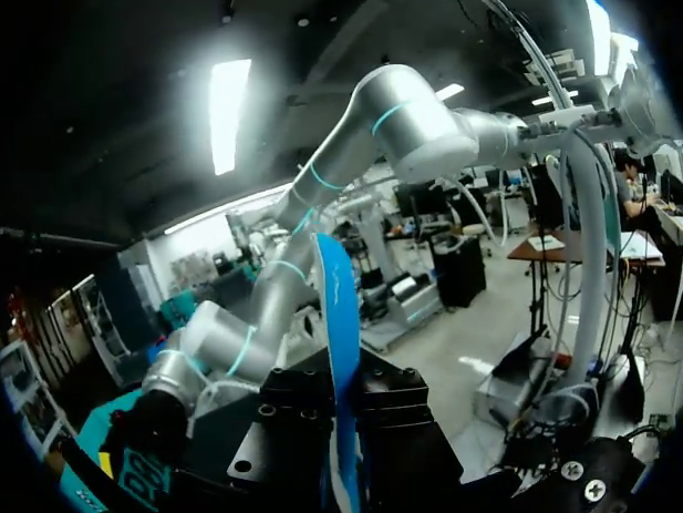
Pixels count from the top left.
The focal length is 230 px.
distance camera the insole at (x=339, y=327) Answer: About 9.0 cm
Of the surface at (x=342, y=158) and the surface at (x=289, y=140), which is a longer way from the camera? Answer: The surface at (x=289, y=140)
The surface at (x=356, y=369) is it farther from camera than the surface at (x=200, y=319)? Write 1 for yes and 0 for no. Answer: 0
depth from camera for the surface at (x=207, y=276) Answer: About 568.8 cm
